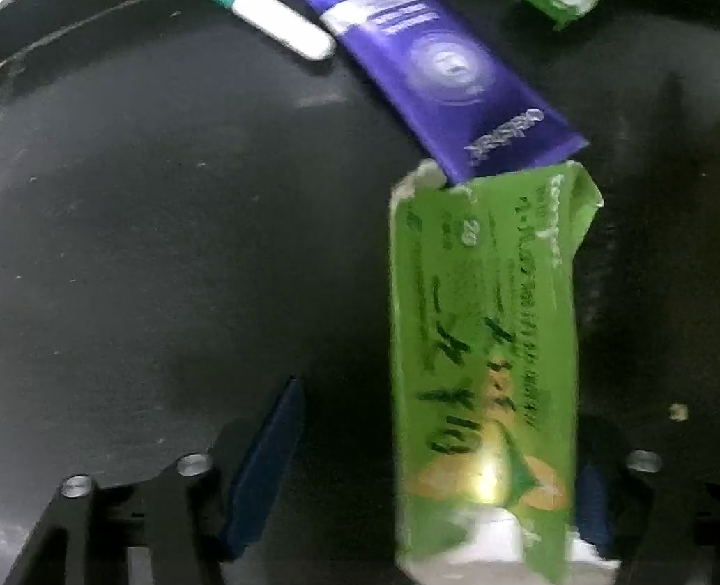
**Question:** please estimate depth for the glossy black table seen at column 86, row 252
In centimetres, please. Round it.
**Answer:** 14 cm

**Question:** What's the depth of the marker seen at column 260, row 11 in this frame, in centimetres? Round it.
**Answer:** 14 cm

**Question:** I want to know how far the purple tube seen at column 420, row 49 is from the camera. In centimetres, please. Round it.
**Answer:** 13 cm

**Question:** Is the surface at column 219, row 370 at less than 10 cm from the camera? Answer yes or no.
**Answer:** no

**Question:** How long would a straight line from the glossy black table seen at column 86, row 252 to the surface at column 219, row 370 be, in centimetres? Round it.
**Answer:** 7 cm

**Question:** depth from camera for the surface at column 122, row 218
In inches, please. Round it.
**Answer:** 5 in

